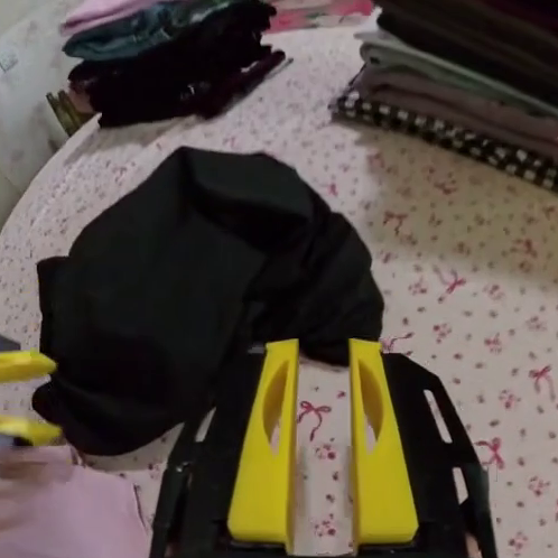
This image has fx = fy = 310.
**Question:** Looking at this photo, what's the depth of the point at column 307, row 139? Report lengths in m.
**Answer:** It's 0.463 metres away.

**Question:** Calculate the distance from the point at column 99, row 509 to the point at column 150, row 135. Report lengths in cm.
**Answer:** 64.3 centimetres

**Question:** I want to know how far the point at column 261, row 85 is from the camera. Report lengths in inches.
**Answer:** Roughly 24.5 inches.

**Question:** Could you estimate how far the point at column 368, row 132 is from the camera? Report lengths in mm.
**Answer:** That's 447 millimetres.

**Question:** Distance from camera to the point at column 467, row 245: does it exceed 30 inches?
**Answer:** No.

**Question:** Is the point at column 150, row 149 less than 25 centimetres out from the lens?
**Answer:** No.

